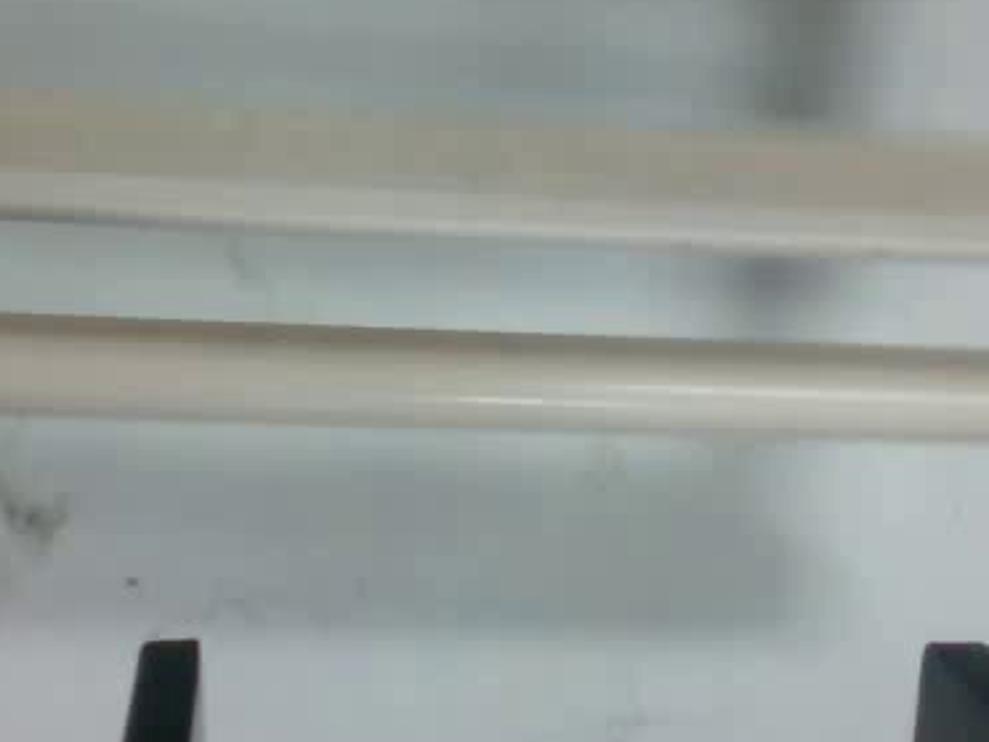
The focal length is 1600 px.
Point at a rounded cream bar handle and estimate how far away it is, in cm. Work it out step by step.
Location: (756, 392)
Endpoints: (364, 423), (368, 330)
Apparent span = √((368 − 364)² + (423 − 330)²) = 93 px
True span ≈ 2.0 cm
Depth = focal length × true span / apparent span = 1600 × 2.0 / 93 = 34.4 cm
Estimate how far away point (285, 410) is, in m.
0.346
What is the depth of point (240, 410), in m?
0.345
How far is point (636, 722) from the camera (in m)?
0.465
